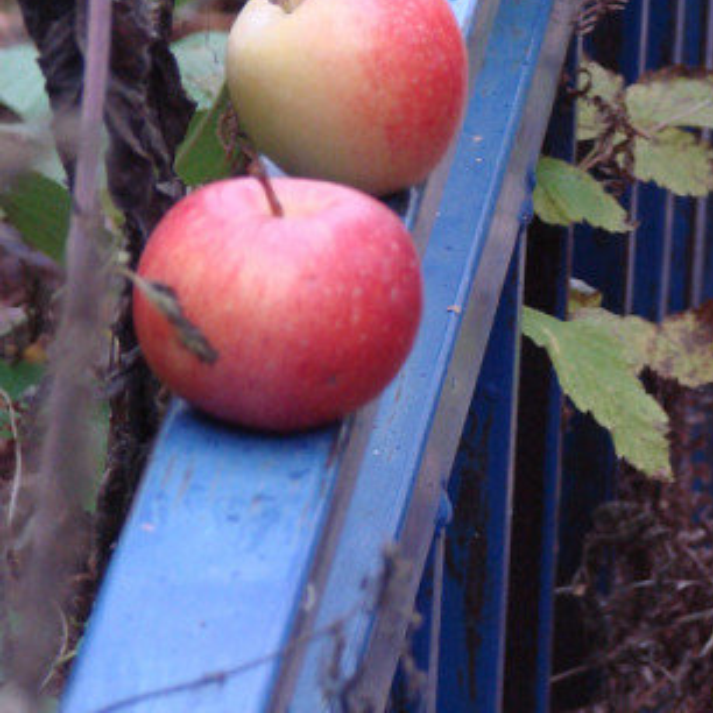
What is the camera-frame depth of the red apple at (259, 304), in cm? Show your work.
Edges: (131, 304), (423, 304)
Actual span parallel to the image plane ≈ 11.1 cm
Span in pixels = 423 - 131 = 292 px
Focal length ≈ 4090 px
Distance = focal length × actual span / span in pixels = 4090 × 11.1 / 292 = 155.5 cm
